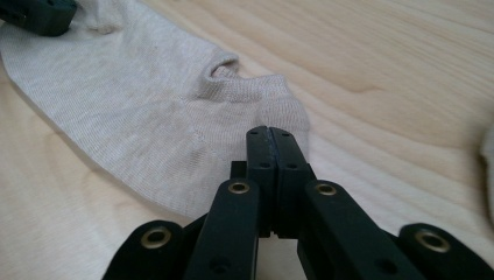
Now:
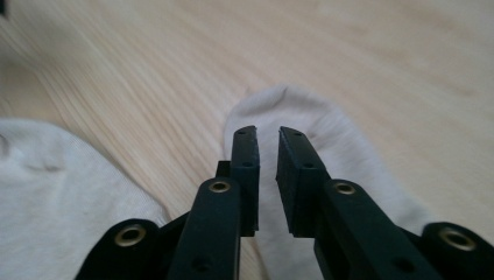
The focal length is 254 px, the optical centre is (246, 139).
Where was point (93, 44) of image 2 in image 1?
out of view
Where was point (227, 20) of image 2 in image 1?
out of view
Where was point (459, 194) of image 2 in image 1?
[359, 48]
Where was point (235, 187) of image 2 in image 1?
on the gripper
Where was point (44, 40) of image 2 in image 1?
out of view
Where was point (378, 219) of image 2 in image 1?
on the gripper
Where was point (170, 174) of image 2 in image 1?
[89, 59]
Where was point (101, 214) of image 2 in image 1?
[19, 95]
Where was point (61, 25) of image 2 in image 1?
out of view
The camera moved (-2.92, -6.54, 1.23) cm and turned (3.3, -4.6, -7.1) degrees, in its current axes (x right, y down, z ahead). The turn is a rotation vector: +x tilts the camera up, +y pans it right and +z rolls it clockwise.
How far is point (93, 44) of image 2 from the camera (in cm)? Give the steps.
In image 1: out of view, so can't triangulate
Depth by eye ≈ 19.1 cm
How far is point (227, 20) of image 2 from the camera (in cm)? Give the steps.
In image 1: out of view, so can't triangulate
Depth by eye ≈ 20.8 cm
